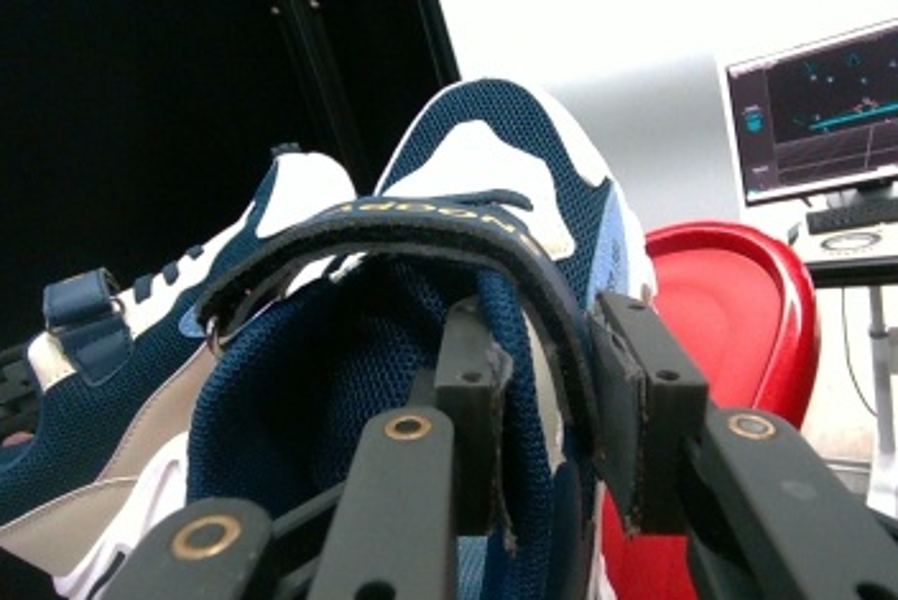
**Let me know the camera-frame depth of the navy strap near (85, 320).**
21.0 cm, roughly.

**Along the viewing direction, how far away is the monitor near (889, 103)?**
About 126.7 cm.

